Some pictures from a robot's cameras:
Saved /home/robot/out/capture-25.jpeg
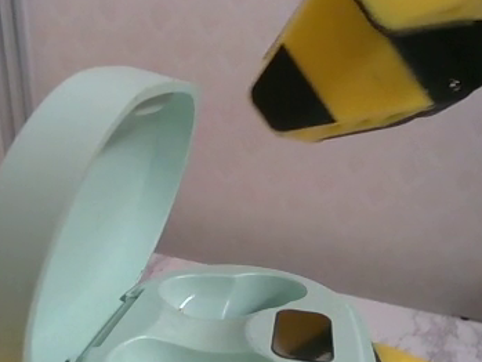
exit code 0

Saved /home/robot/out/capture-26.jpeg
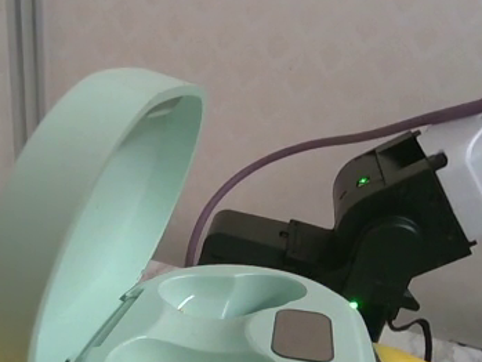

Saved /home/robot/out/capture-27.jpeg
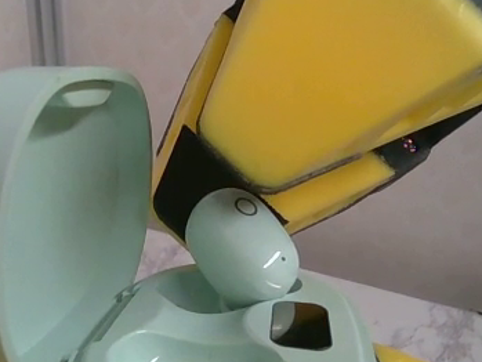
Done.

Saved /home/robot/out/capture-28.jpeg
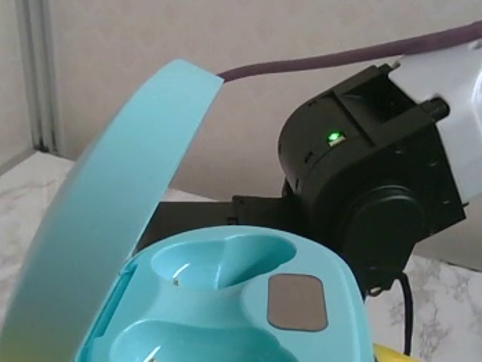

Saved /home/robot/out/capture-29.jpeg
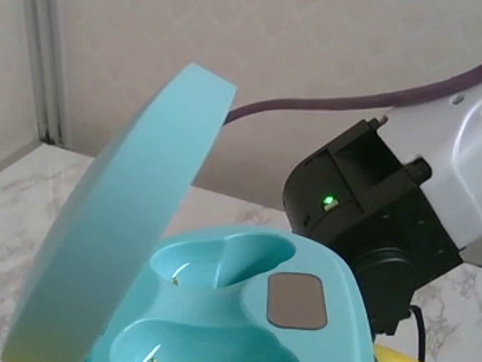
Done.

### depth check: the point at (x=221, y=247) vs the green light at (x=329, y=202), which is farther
the green light at (x=329, y=202)

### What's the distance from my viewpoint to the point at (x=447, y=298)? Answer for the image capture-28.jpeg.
63.7 cm

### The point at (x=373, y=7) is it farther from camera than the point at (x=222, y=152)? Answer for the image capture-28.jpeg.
no

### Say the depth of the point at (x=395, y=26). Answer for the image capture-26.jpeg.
63.5 cm

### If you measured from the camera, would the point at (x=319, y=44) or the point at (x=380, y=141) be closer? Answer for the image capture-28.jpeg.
the point at (x=380, y=141)

